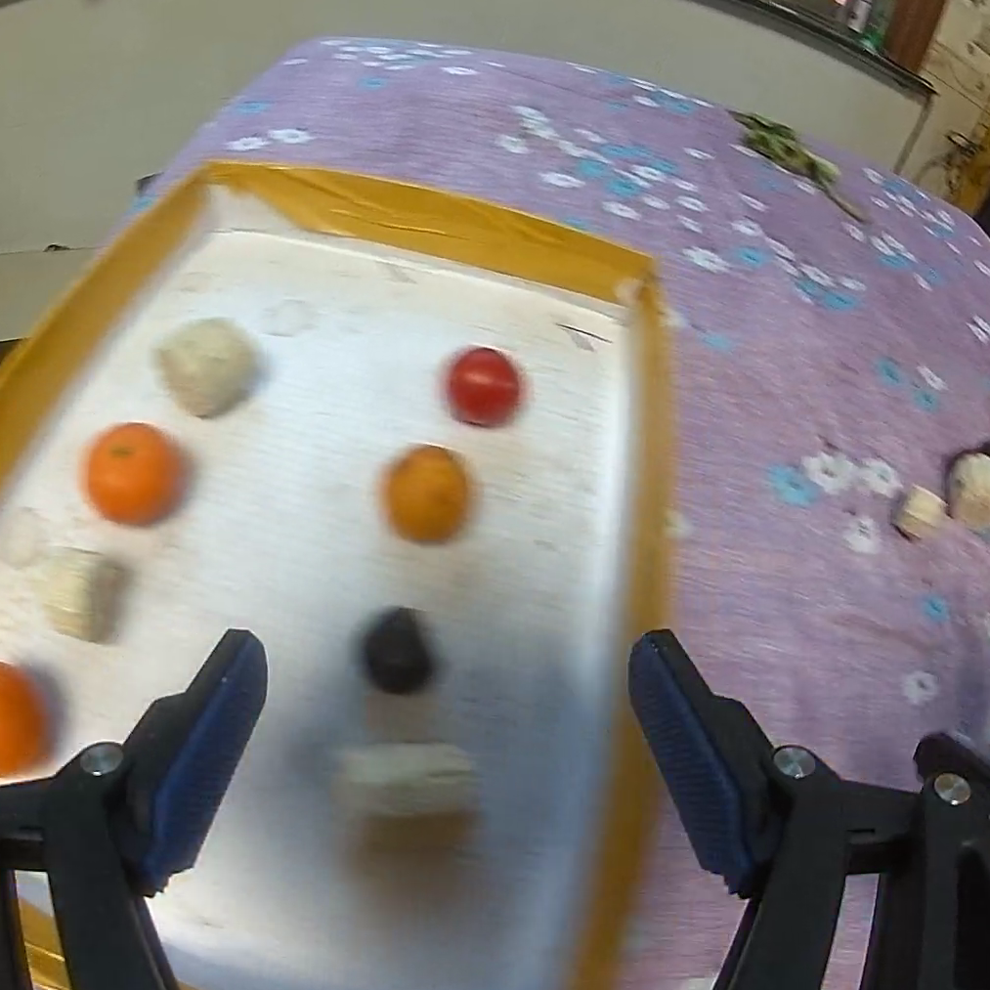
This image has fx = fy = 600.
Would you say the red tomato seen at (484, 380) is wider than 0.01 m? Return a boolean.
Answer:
true
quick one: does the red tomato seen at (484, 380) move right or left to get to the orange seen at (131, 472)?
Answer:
left
